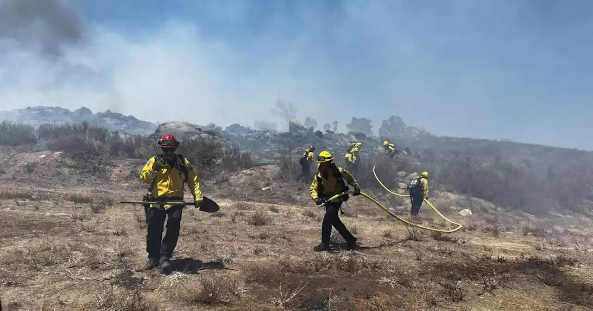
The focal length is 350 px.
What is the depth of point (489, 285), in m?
4.73
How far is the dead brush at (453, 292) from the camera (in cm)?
432.4
